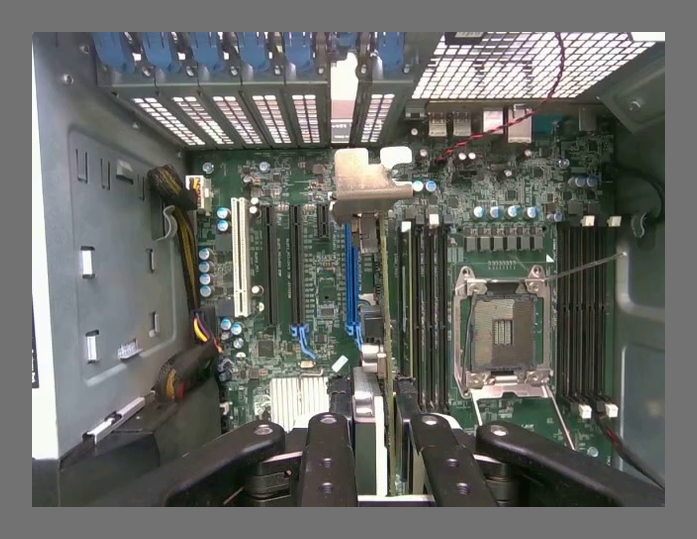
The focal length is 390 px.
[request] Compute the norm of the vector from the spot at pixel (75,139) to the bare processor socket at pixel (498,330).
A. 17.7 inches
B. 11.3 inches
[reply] B
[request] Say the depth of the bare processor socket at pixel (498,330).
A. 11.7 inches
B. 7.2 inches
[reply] A
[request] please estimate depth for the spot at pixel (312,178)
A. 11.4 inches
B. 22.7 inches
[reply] A
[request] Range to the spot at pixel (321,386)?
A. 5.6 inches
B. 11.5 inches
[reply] B
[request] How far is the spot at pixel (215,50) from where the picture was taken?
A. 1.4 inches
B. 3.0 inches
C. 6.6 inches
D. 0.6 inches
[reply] C
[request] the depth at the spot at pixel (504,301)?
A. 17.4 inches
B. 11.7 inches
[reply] B
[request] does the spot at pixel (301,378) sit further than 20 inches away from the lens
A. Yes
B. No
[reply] B
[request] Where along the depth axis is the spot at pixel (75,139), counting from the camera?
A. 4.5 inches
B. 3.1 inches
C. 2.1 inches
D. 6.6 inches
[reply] D
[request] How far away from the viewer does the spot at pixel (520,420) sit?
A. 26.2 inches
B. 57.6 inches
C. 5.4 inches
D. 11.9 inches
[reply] D
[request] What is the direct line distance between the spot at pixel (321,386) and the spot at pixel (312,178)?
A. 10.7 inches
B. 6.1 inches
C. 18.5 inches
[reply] B
